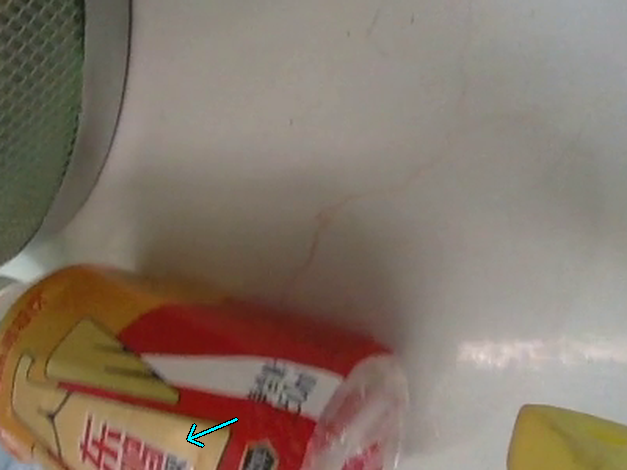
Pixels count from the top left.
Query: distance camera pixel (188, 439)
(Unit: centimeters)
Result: About 11.7 centimeters
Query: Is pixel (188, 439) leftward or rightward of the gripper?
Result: Left
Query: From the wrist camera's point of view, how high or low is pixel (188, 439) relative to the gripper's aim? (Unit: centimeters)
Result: Down: 1.9 centimeters
